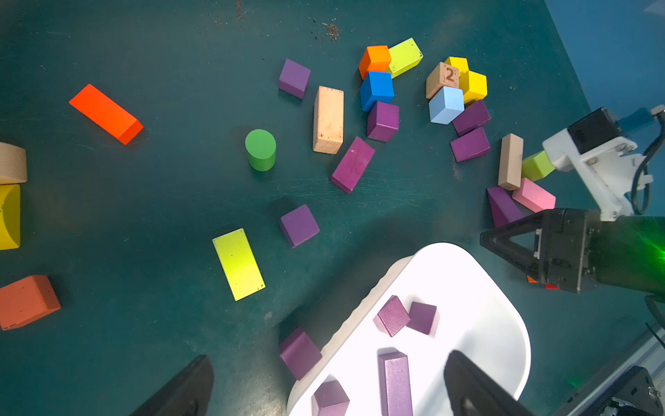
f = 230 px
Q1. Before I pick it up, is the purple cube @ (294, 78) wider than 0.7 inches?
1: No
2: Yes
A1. 2

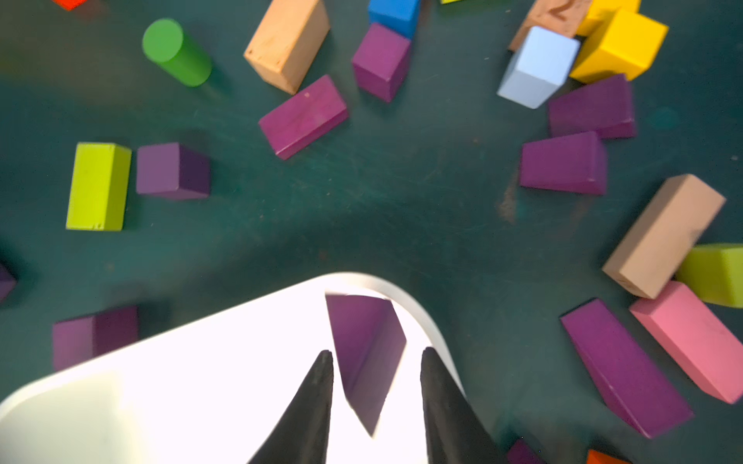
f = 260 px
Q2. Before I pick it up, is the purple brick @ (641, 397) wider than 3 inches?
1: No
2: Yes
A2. 1

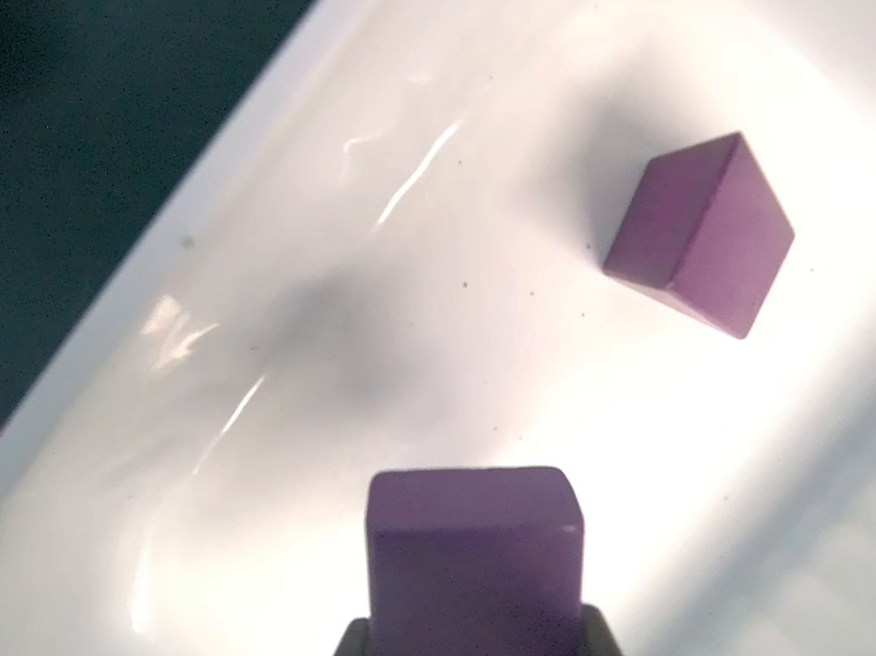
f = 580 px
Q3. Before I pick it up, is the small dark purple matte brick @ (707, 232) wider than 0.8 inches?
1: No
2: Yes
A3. 2

